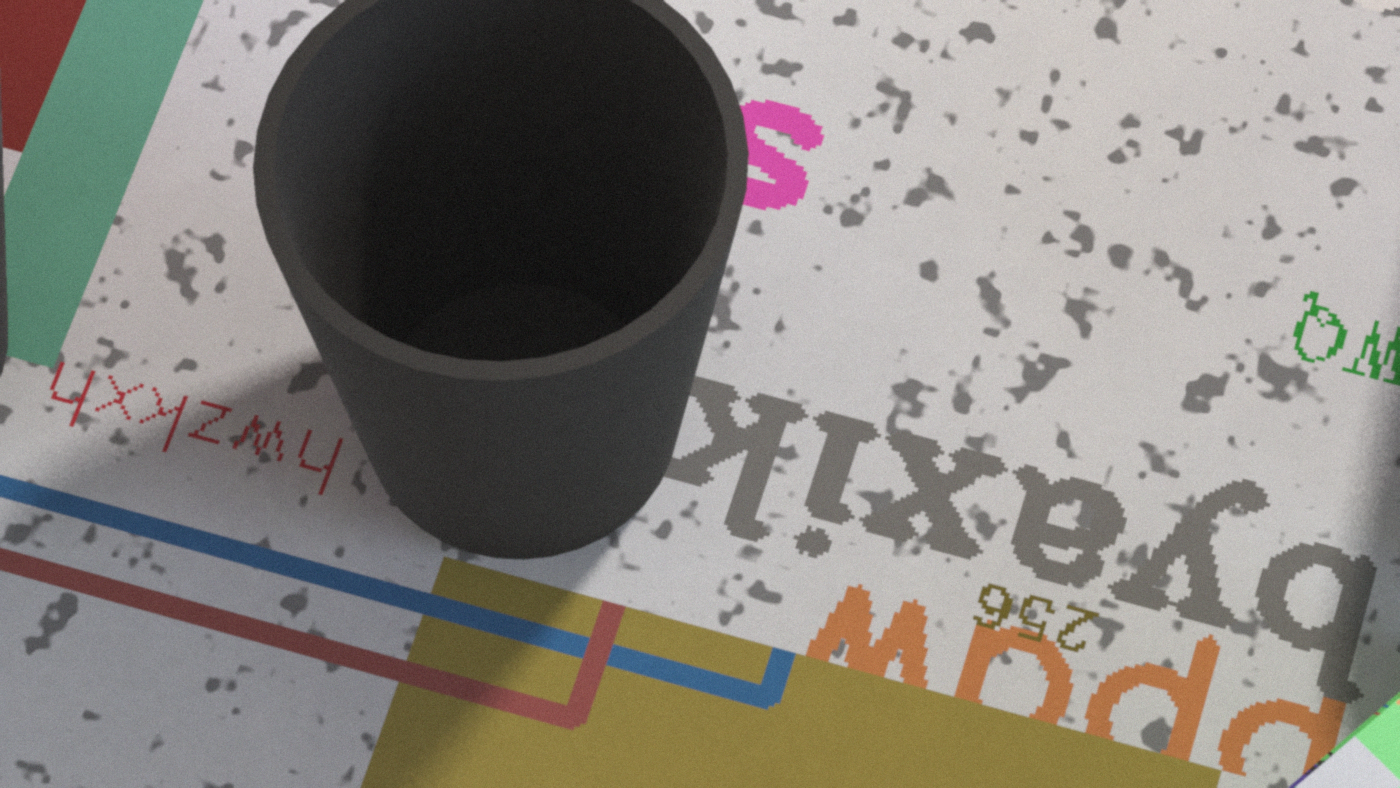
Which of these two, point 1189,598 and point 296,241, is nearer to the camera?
point 296,241

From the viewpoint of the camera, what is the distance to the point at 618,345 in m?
0.679

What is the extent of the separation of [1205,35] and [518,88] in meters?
0.129

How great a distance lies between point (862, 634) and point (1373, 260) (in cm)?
10.5

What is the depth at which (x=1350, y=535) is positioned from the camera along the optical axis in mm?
755

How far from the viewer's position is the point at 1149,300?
77.4cm

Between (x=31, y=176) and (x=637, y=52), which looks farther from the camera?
(x=31, y=176)

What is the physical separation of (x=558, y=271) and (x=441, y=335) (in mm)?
21

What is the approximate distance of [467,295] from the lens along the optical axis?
30.32 inches

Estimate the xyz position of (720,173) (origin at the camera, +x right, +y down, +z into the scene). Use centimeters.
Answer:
(0.3, -3.2, 69.9)

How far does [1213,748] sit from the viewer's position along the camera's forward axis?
0.739 m

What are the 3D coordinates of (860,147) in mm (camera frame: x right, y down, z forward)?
(26, -40, 787)

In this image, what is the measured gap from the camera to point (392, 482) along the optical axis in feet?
2.437

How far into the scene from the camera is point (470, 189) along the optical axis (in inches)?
29.49

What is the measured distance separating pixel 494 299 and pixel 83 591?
0.080m

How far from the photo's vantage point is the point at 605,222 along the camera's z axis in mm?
751
